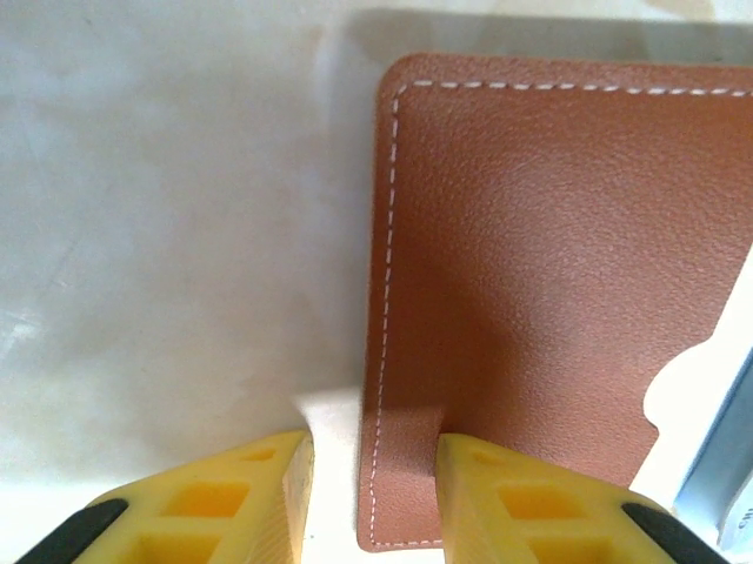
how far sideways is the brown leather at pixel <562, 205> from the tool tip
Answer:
My estimate is 1.2 inches to the right.
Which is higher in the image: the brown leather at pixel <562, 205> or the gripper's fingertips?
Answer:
The brown leather at pixel <562, 205> is higher in the image.
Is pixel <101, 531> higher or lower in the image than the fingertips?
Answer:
In the image, pixel <101, 531> appears lower than the fingertips.
